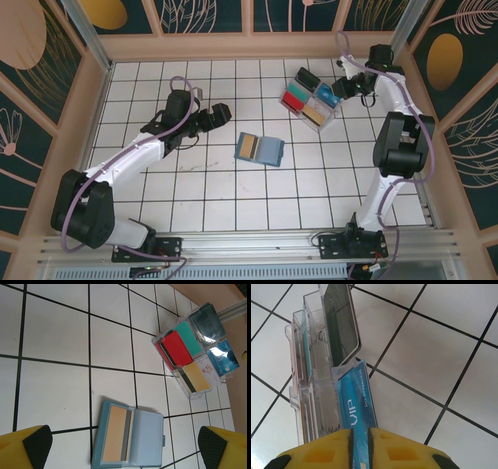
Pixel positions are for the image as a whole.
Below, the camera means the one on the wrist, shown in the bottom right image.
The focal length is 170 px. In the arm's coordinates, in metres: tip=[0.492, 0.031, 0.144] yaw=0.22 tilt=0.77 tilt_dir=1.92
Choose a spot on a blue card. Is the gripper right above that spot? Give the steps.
Blue card: pixel (356, 399)
Spot straight below the gripper: (366, 435)
Offset right in the picture ≈ -0.006 m
Offset up in the picture ≈ 0.027 m
Picture right, in the arm's axes = (cos(yaw), sin(yaw)) = (cos(0.22), sin(0.22)) = (0.976, 0.218)
Picture up, in the arm's axes = (-sin(yaw), cos(yaw)) = (-0.218, 0.976)
Move = offset right * picture right + offset up * picture up = -0.006 * (0.976, 0.218) + 0.027 * (-0.218, 0.976) = (-0.012, 0.025) m
Target = tip + move = (0.492, 0.031) + (-0.012, 0.025) = (0.480, 0.056) m
Length of the move = sqrt((-0.012)^2 + 0.025^2) = 0.028 m
Lined up (within 0.02 m)? 0.028 >= 0.02, so no
